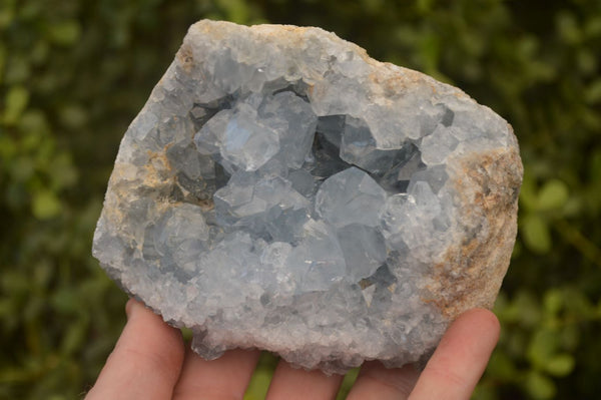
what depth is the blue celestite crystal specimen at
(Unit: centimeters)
32
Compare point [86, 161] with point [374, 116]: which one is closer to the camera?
point [374, 116]
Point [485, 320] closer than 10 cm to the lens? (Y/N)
N
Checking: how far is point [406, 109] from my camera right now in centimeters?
30
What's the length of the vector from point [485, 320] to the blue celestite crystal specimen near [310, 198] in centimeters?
7
